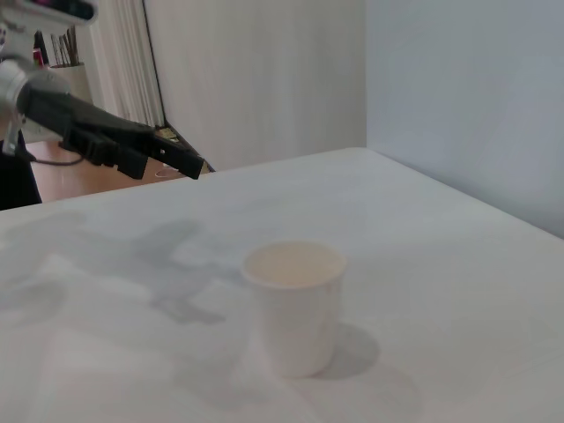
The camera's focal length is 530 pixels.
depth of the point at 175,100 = 301.9 centimeters
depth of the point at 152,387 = 39.0 centimeters
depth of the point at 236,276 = 53.2 centimeters
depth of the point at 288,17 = 138.9 centimeters
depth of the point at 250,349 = 42.3 centimeters
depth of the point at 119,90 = 348.7 centimeters
